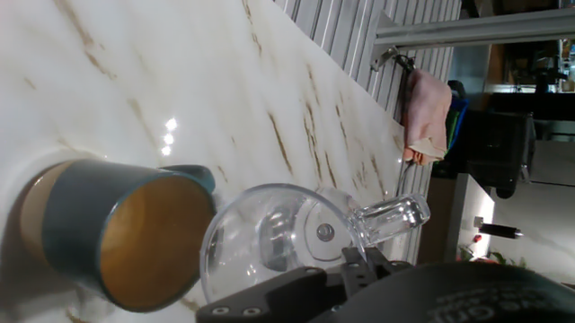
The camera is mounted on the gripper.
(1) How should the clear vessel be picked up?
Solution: Gently, by its handle.
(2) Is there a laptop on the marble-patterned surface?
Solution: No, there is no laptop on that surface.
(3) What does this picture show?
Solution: A sideways view of a white marble-patterned tabletop with a mug and a clear handled vessel near a dark gripper, with a pink item and other clutter in the background.
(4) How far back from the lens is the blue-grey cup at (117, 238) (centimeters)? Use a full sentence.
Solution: The blue-grey cup at (117, 238) is at a depth of 31.7 cm.
